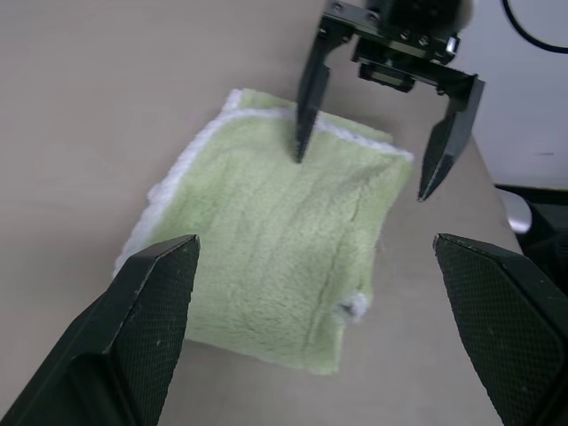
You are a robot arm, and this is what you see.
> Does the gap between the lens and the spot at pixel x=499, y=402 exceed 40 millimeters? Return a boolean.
True
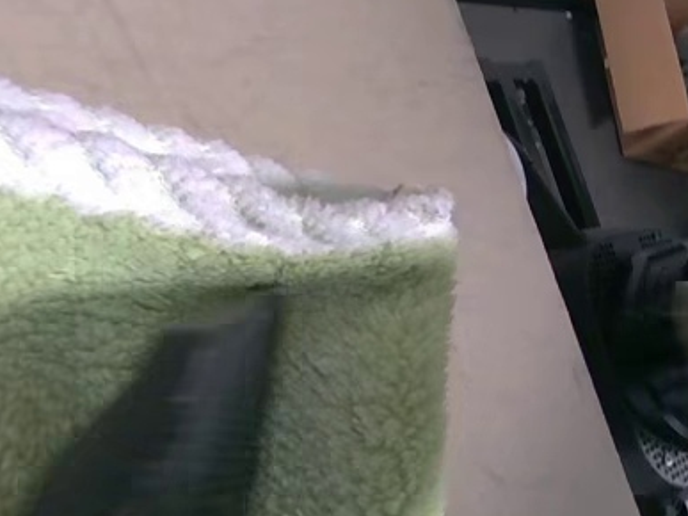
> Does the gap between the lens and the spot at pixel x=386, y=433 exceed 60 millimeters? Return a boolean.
True
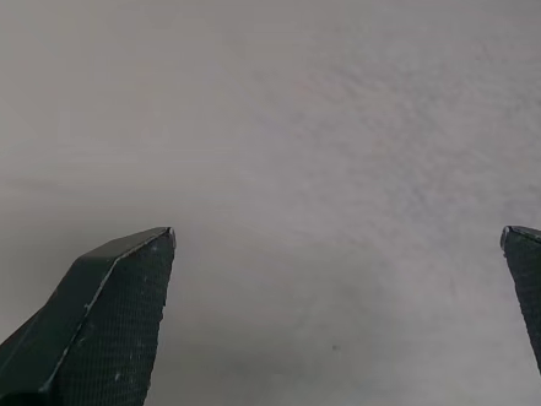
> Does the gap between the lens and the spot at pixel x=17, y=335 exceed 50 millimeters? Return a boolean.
True
